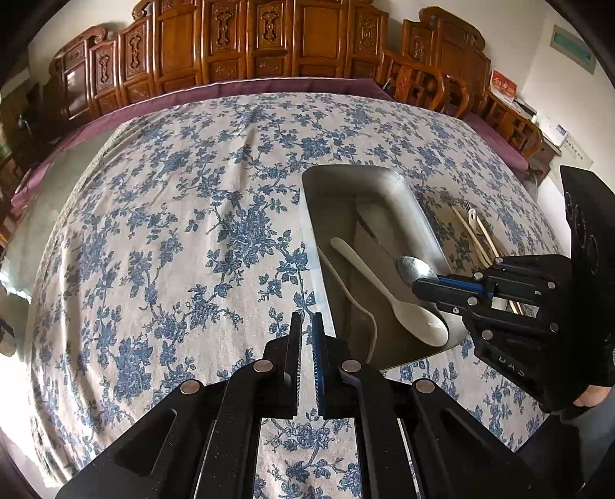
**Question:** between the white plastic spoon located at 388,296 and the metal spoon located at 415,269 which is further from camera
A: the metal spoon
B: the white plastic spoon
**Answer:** B: the white plastic spoon

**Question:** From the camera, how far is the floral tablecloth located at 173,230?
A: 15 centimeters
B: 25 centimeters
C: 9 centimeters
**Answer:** B: 25 centimeters

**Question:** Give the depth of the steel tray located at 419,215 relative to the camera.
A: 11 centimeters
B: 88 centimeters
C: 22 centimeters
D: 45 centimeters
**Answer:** C: 22 centimeters

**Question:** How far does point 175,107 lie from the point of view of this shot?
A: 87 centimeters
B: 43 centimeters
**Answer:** B: 43 centimeters

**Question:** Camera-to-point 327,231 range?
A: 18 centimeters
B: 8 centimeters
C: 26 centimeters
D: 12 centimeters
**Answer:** C: 26 centimeters

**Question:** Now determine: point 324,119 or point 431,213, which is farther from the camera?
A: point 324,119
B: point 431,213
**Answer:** A: point 324,119

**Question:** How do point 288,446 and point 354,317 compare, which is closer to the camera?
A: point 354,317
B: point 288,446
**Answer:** B: point 288,446

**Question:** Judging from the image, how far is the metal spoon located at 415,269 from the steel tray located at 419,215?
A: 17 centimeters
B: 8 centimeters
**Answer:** B: 8 centimeters

